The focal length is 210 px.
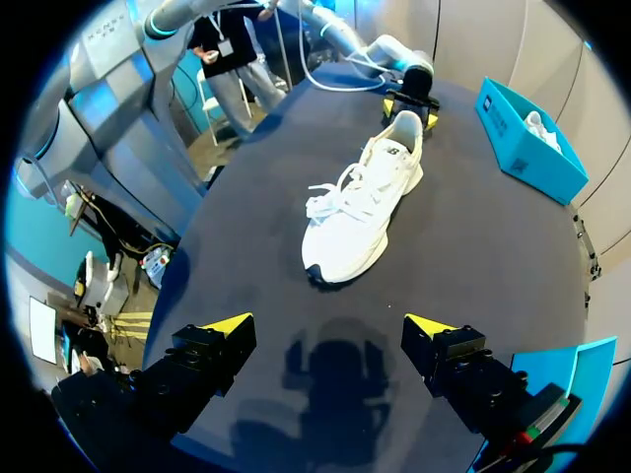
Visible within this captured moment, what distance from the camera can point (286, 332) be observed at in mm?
262

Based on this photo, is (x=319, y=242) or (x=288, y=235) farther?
(x=288, y=235)

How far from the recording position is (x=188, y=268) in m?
0.314

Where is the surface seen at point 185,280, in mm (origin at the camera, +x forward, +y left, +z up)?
(305, 260, -69)

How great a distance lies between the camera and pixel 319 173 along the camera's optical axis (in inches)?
14.77

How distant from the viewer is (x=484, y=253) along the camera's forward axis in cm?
28.1

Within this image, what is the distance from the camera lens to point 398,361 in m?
0.232

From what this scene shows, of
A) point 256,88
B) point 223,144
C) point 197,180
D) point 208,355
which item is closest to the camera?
point 208,355

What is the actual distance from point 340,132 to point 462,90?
2.208ft

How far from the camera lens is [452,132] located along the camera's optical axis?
0.417m

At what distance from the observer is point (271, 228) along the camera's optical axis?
1.094ft

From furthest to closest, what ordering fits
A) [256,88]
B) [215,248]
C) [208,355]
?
[256,88] > [215,248] > [208,355]

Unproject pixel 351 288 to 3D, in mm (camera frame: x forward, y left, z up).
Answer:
(282, -30, -64)

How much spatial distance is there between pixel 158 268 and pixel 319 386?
1.000 metres

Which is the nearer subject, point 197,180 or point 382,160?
point 382,160

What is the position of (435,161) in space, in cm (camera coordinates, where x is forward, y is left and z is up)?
(37.3, -22.2, 17.1)

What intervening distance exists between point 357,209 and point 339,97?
480 millimetres

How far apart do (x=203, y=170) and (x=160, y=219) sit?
127.6 cm

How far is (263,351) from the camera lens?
0.826 ft

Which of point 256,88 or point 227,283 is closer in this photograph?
point 227,283

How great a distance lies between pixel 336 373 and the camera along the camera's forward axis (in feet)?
0.765

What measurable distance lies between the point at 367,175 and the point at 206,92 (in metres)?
2.628

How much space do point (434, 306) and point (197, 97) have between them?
272.7 cm
